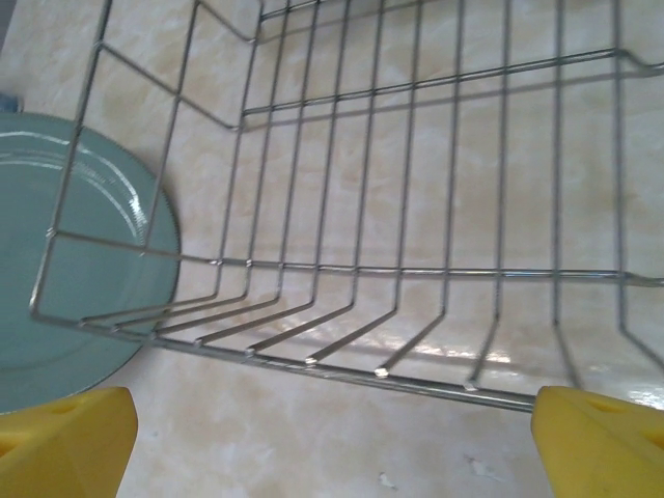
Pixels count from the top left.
### How much further along its pointing direction must the tool tip go to reach the level of the light-blue plate at (49, 362)? No need to be exact. Use a full sentence.
For the fingertips to be even with the light-blue plate at (49, 362), the arm must advance 19 centimetres.

### Estimate how far the light-blue plate at (49, 362) sits to the left or right of the gripper tips. No need to be exact. Use a full sentence.
The lateral offset of the light-blue plate at (49, 362) from the gripper fingertips is 23 centimetres left.

### Does the TCP fall short of the rack at (322, 101) after 50 centimetres along its heading? Answer yes or no.
no

### Follow the gripper's pointing line: does it get within 3 centimetres of the rack at (322, 101)? Answer yes or no.
no

